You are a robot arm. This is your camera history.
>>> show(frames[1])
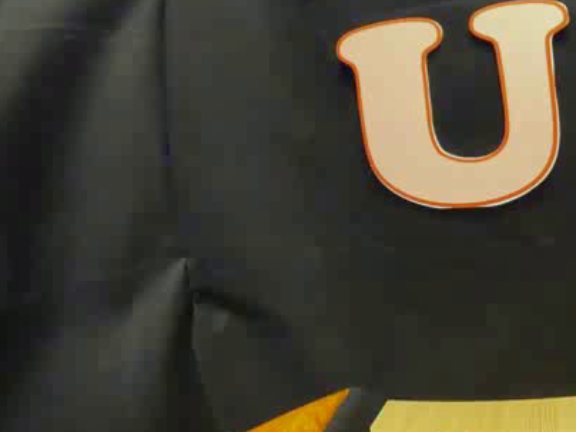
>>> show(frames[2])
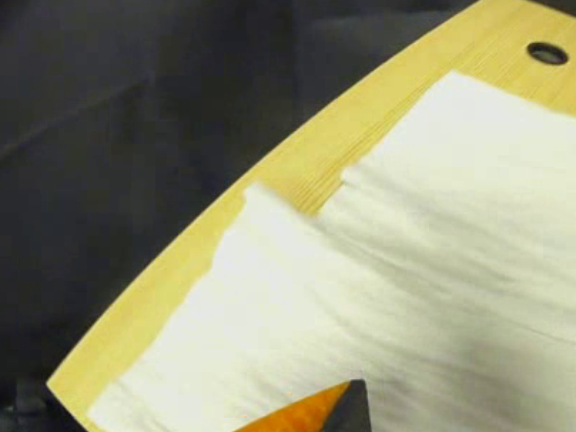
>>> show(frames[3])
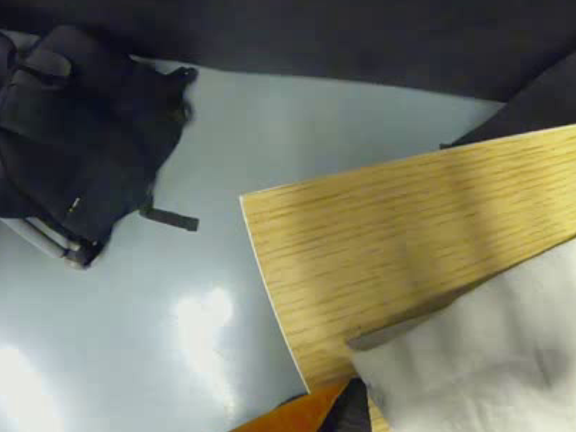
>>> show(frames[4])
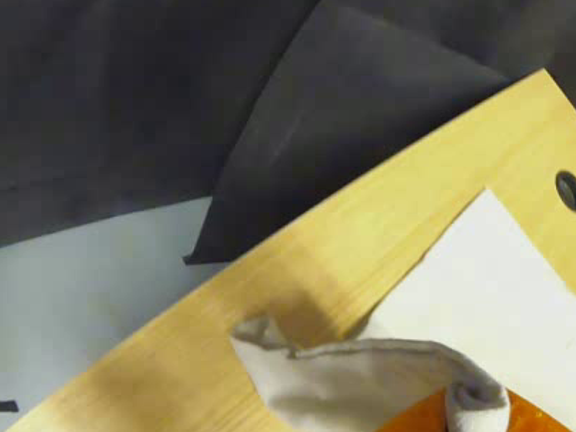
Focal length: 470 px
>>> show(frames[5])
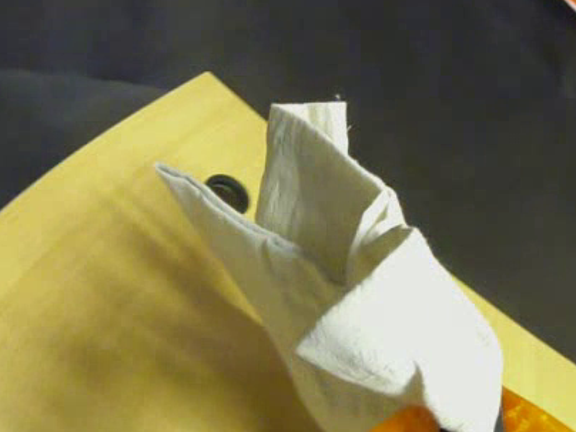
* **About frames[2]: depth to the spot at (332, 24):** 0.657 meters
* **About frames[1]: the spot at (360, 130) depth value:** 0.685 meters
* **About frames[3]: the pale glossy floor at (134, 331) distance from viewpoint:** 0.897 meters
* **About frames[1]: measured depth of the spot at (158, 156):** 0.755 meters
